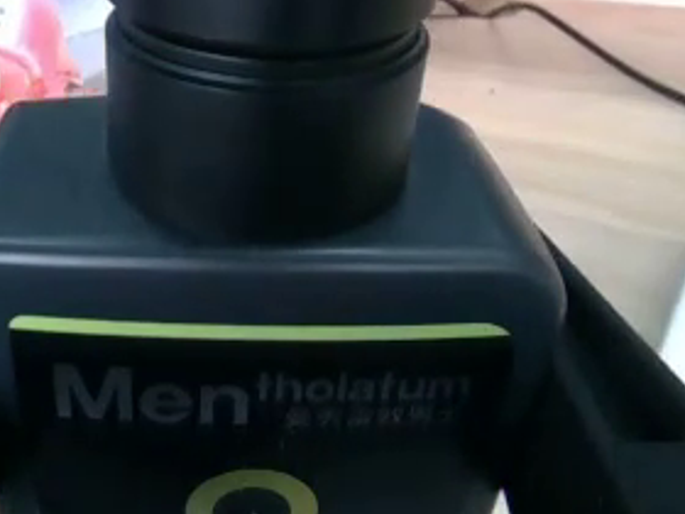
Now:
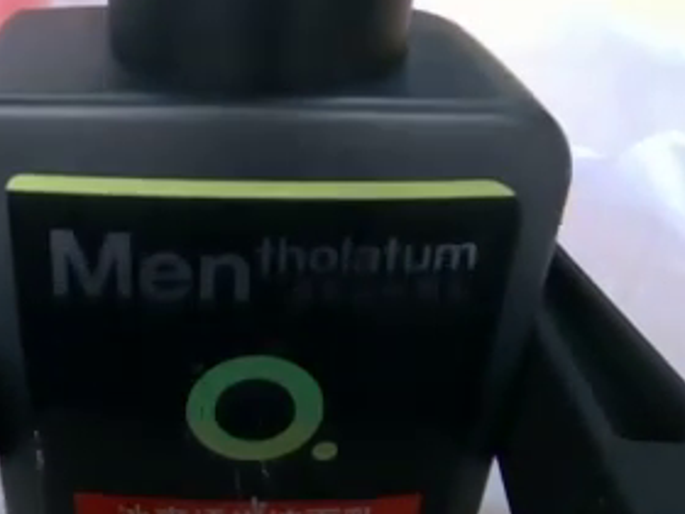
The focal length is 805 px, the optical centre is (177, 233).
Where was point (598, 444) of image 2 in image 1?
on the gripper
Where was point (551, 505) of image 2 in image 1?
on the gripper
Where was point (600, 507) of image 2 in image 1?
on the gripper
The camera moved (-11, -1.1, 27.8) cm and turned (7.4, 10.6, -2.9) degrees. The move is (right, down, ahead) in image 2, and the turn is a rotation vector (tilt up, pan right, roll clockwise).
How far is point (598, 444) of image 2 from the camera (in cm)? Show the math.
In image 1: it moves with the camera, so can't triangulate
Depth by eye ≈ 8.0 cm
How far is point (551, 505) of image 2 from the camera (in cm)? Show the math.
In image 1: it moves with the camera, so can't triangulate
Depth by eye ≈ 8.8 cm
